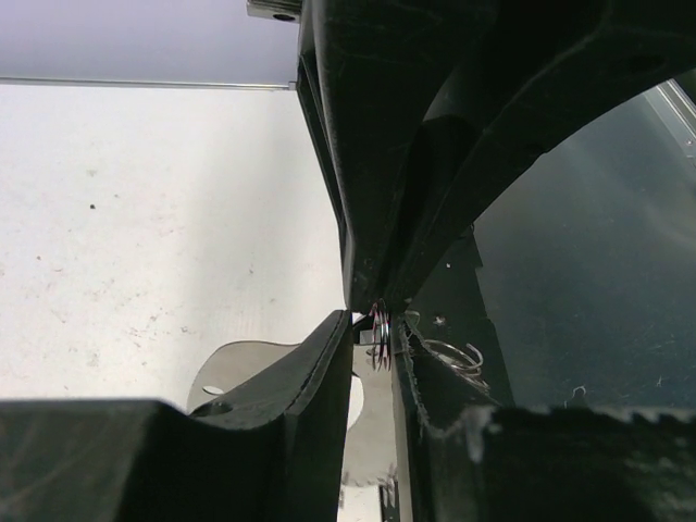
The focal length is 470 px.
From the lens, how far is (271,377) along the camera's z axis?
0.300 ft

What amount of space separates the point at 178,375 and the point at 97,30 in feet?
1.84

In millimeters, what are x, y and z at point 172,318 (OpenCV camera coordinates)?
(-171, 56, 476)

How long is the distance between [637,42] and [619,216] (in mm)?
612

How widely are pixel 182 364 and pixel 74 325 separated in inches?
4.54

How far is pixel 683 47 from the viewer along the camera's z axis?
2.47 inches

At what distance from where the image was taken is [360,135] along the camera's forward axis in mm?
90

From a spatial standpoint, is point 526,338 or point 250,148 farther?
point 250,148

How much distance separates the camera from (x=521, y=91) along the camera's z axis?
0.258 feet

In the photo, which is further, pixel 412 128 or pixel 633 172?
pixel 633 172

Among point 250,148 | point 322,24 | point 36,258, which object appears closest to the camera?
point 322,24

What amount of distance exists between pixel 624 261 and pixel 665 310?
2.88 inches

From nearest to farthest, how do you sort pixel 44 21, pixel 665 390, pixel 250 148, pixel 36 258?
1. pixel 665 390
2. pixel 36 258
3. pixel 250 148
4. pixel 44 21

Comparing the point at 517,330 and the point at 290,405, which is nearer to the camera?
the point at 290,405

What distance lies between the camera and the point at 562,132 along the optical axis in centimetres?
8.9

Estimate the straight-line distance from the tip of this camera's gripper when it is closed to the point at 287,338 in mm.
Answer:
328

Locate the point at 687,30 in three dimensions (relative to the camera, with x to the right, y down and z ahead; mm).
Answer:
(47, -32, 61)

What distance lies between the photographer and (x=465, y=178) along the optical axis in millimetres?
104

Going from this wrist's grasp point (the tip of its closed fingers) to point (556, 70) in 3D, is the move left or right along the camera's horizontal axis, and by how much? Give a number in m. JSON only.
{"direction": "right", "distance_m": 0.025}

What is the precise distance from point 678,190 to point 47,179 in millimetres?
822

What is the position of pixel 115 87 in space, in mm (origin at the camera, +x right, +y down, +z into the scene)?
(-334, -251, 709)

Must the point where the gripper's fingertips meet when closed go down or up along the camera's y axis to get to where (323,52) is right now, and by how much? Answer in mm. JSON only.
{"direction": "up", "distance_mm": 50}

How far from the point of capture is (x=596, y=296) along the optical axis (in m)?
0.51

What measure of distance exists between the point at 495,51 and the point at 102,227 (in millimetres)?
544

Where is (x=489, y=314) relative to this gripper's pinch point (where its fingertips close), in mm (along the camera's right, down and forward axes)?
(143, 38, 338)

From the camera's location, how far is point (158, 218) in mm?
556

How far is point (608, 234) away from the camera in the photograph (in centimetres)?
56.7
